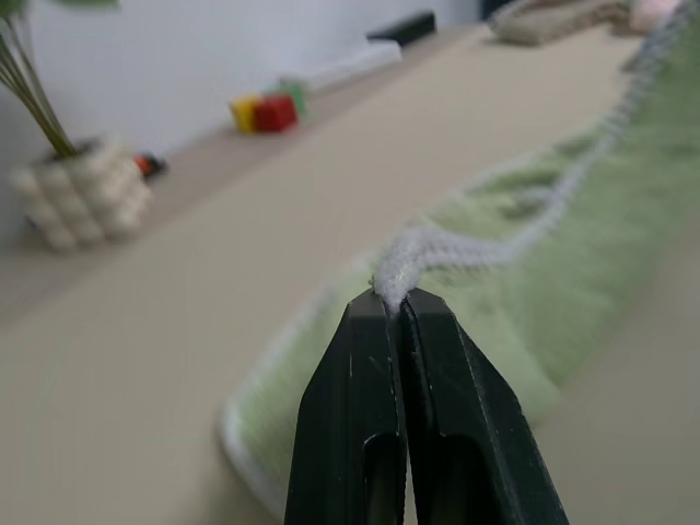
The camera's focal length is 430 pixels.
1. Say whether pixel (x=238, y=445) sits closer to the lens than pixel (x=434, y=222) does.
Yes
2. I'd like to know the distance between pixel (x=238, y=445) and pixel (x=223, y=477). Measure in mm.
Roughly 14 millimeters.
3. Need to know the nearer one: pixel (x=223, y=477) or pixel (x=419, y=350).
Pretty sure it's pixel (x=419, y=350).
4. Depth to pixel (x=628, y=59), please. Measure in mm.
Maybe 514 millimeters.
5. Estimate, in the real 3D scene, the distance from pixel (x=419, y=350) to pixel (x=382, y=283). Measure in mm.
Somewhere around 23 millimeters.
6. Please tell me the depth of pixel (x=382, y=283) as seen from the camera. Measure in mm.
Roughly 91 millimeters from the viewpoint.
